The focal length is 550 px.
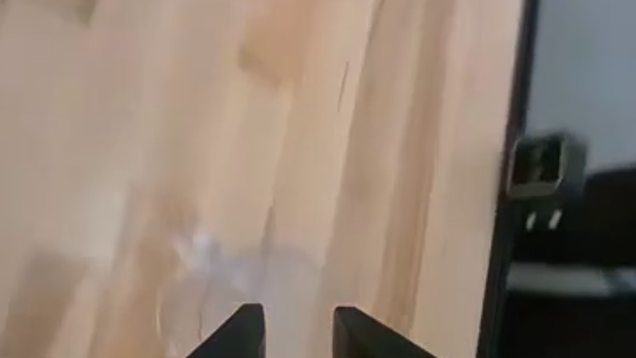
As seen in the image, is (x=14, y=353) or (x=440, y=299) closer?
(x=14, y=353)

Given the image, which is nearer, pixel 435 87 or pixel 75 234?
pixel 75 234

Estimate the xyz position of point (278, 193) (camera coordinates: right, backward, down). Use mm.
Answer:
(-26, -358, 10)

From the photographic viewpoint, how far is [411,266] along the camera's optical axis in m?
0.410

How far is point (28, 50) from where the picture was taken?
11.27 inches

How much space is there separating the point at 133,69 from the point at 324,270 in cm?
17.5

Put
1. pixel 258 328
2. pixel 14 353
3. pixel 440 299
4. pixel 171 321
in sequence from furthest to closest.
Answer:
pixel 440 299
pixel 171 321
pixel 14 353
pixel 258 328

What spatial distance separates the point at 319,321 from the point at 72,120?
0.645ft

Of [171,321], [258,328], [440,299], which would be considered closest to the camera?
[258,328]

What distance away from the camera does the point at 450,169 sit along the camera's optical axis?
448 millimetres

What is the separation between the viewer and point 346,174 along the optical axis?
0.391m

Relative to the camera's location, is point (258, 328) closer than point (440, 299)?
Yes

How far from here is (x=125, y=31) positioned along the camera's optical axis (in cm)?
31.9

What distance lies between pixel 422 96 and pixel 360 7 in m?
0.081

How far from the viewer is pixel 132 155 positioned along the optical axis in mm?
308

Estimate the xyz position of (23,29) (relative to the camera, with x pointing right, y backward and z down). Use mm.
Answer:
(-158, -286, -80)

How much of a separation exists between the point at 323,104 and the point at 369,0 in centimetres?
9.6

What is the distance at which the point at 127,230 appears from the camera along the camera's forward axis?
299mm

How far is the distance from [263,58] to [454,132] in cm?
17.3

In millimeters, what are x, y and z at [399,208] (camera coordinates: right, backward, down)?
(58, -413, 23)

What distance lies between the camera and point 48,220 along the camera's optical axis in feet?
0.906

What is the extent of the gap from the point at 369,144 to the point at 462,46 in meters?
0.134

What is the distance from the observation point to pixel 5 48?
280mm
